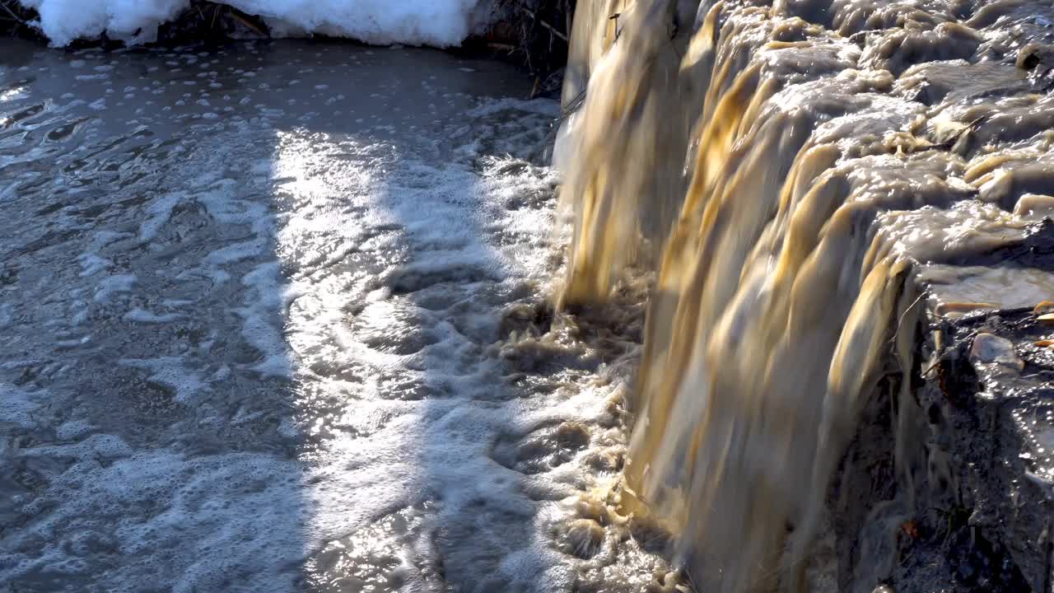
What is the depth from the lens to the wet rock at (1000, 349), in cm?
153.1
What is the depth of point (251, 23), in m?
6.969
